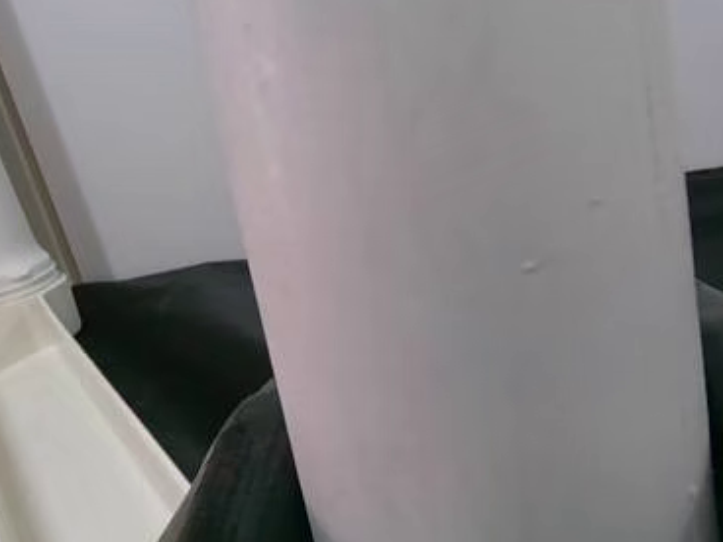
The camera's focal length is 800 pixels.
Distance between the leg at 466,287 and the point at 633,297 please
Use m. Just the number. 0.013
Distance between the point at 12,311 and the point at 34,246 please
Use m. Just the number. 0.066
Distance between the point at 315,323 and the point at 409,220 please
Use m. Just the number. 0.011
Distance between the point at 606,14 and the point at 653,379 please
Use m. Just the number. 0.027
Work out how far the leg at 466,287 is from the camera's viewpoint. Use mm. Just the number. 55
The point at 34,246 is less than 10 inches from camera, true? No
